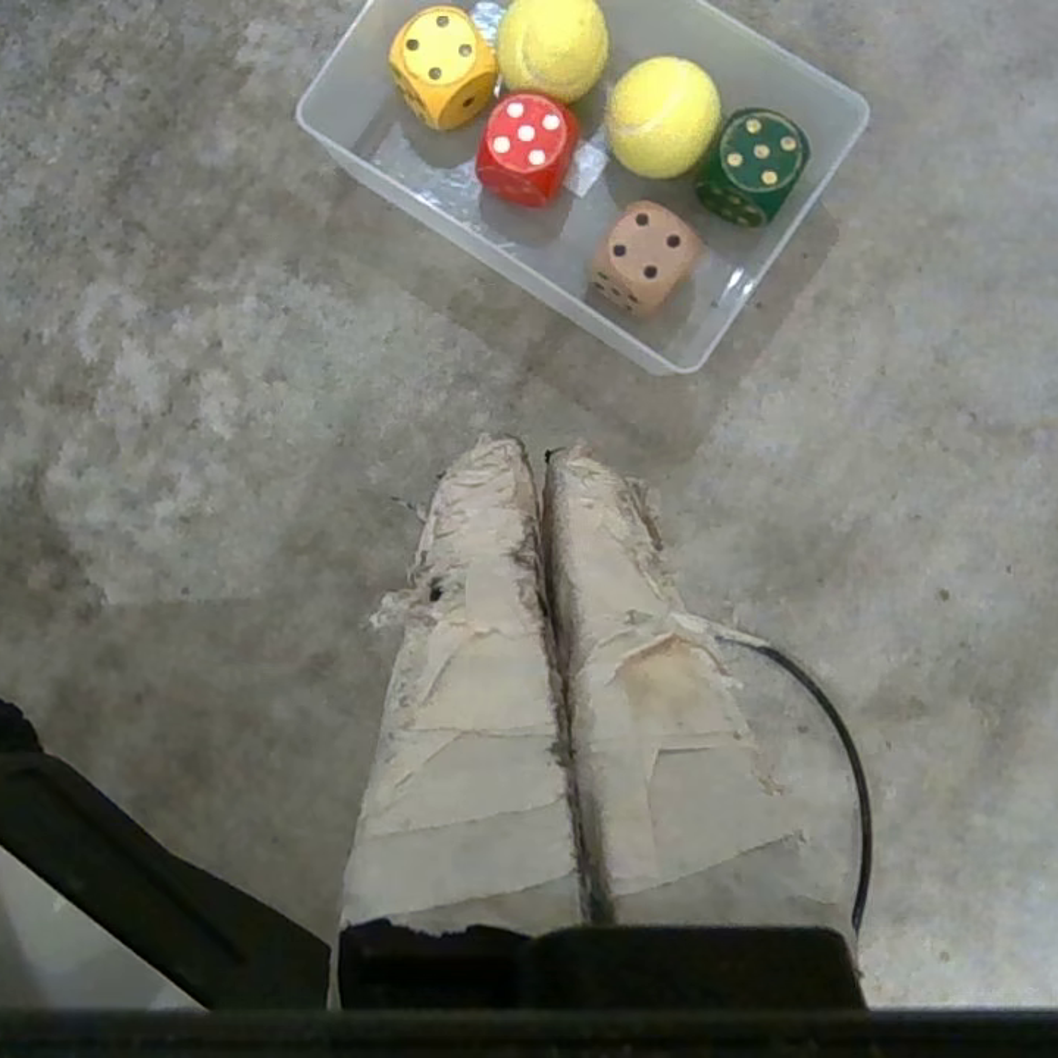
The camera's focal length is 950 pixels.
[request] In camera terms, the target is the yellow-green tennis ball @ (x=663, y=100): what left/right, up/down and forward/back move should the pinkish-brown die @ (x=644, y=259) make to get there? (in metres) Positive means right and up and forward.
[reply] +0.009, +0.085, -0.007
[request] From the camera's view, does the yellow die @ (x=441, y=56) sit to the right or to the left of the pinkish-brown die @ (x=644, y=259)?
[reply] left
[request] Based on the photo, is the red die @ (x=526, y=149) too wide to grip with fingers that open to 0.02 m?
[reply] yes
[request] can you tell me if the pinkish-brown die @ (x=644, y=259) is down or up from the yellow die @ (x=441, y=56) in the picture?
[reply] down
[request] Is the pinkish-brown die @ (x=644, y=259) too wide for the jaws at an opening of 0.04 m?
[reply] yes
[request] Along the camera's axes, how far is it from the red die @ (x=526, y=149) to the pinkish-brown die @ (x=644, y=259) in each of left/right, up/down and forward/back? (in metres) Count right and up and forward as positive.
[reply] +0.064, -0.063, -0.006
